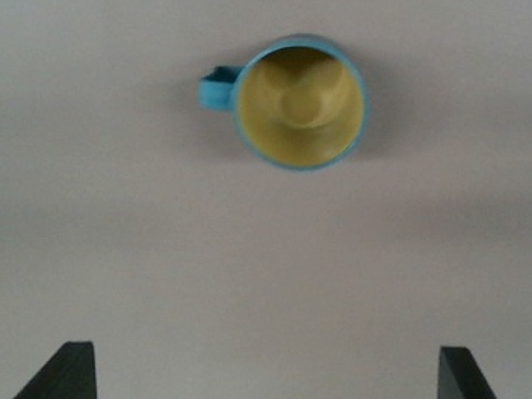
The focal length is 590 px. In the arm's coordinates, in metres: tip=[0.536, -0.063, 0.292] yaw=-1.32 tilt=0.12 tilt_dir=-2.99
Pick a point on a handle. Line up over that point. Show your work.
Handle: pixel (218, 83)
Where the gripper would land: (295, 146)
Error right in the picture ≈ -0.047 m
Error up in the picture ≈ 0.047 m
Picture right, in the arm's axes = (cos(yaw), sin(yaw)) = (cos(-1.32), sin(-1.32)) = (0.248, -0.969)
Picture up, in the arm's axes = (-sin(yaw), cos(yaw)) = (0.969, 0.248)
Move = error right * picture right + error up * picture up = -0.047 * (0.248, -0.969) + 0.047 * (0.969, 0.248) = (0.034, 0.057) m
New position = tip + move = (0.536, -0.063) + (0.034, 0.057) = (0.570, -0.006) m
Length of the move = sqrt(0.034^2 + 0.057^2) = 0.066 m
Lined up already (within 0.02 m)? 0.066 >= 0.02, so no
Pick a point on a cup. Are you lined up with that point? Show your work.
Cup: pixel (295, 102)
Where the gripper would land: (295, 146)
Error right in the picture ≈ 0.000 m
Error up in the picture ≈ 0.023 m
Picture right, in the arm's axes = (cos(yaw), sin(yaw)) = (cos(-1.32), sin(-1.32)) = (0.248, -0.969)
Picture up, in the arm's axes = (-sin(yaw), cos(yaw)) = (0.969, 0.248)
Move = error right * picture right + error up * picture up = 0.000 * (0.248, -0.969) + 0.023 * (0.969, 0.248) = (0.022, 0.006) m
New position = tip + move = (0.536, -0.063) + (0.022, 0.006) = (0.558, -0.057) m
Length of the move = sqrt(0.022^2 + 0.006^2) = 0.023 m
Lined up (within 0.02 m)? 0.023 >= 0.02, so no
